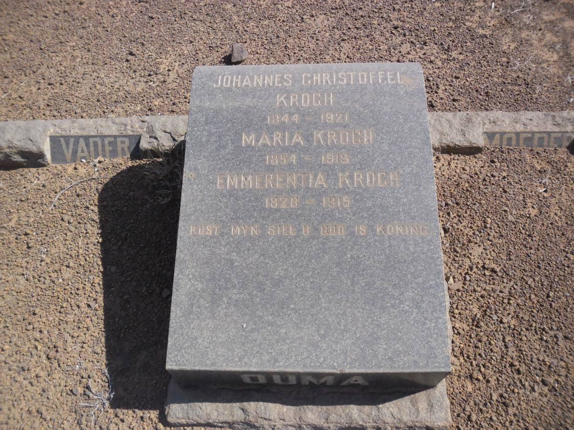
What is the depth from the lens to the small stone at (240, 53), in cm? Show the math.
Opposite edges: (236, 43), (236, 64)
Physical span across the line of sight ≈ 10.3 cm
Span in pixels = 64 - 43 = 21 px
Focal length ≈ 450 px
Distance = focal length · physical span / span in pixels = 450 · 10.3 / 21 = 220.7 cm
